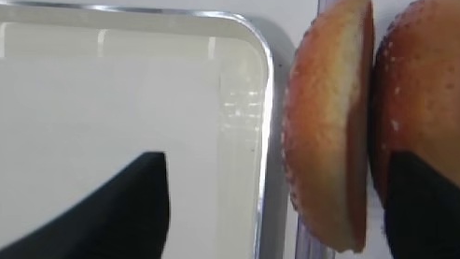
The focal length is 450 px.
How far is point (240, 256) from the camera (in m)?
0.25
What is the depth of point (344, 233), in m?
0.14
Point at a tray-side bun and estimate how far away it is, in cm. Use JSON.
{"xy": [324, 132], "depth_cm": 12.9}
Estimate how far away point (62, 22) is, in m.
0.27
